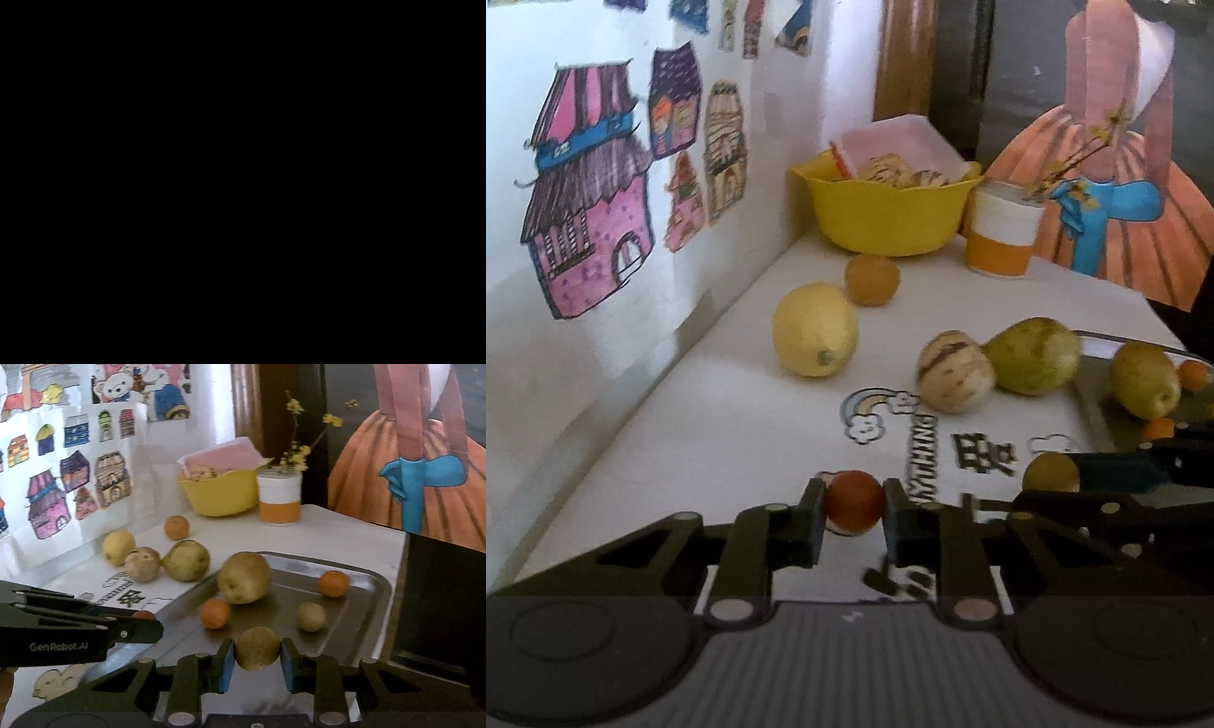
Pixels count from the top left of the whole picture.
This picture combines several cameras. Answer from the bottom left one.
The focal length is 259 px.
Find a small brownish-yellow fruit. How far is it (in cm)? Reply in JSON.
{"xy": [257, 647], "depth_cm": 13.6}
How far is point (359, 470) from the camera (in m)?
0.650
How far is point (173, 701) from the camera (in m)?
0.062
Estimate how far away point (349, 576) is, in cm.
28.9
